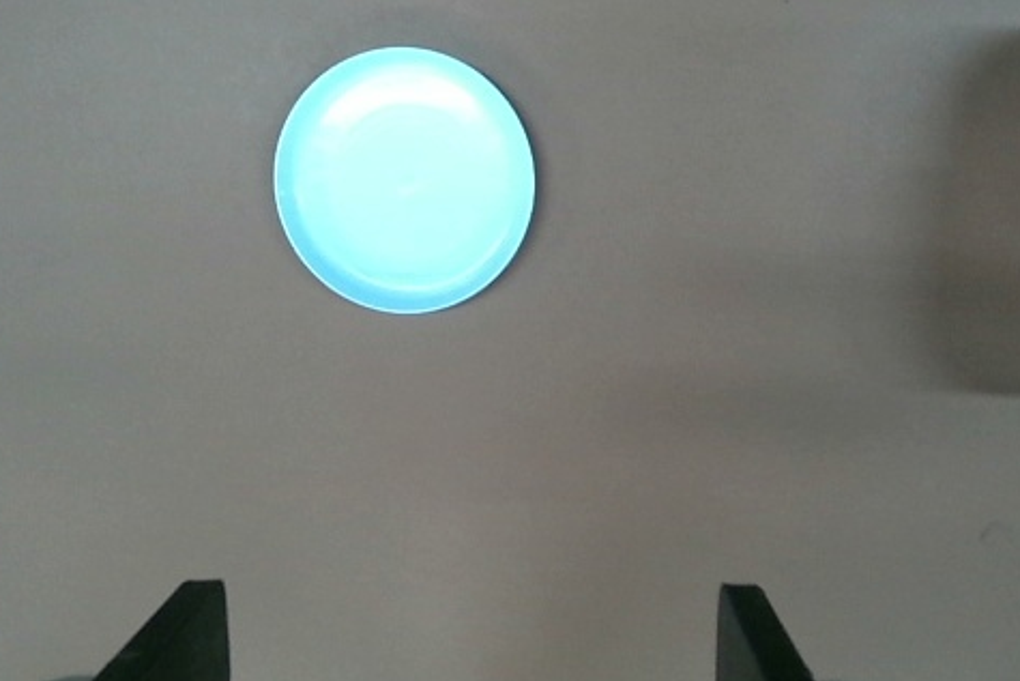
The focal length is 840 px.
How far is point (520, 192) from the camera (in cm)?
58.7
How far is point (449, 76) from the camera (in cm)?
57.6
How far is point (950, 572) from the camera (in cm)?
64.0
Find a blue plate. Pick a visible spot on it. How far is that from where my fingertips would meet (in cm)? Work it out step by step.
Where the fingertips would meet: at (472, 631), depth ≈ 16.4 cm
Blue plate: at (404, 179), depth ≈ 59.7 cm
Forward = object depth - fingertip depth = 59.7 - 16.4 = 43.3 cm
Right of the fingertips ≈ -7.5 cm
Down from the fingertips ≈ -16.0 cm
Total distance = √(forward² + right² + down²) = √(43.3² + (-7.5)² + (-16.0)²) = 46.8 cm
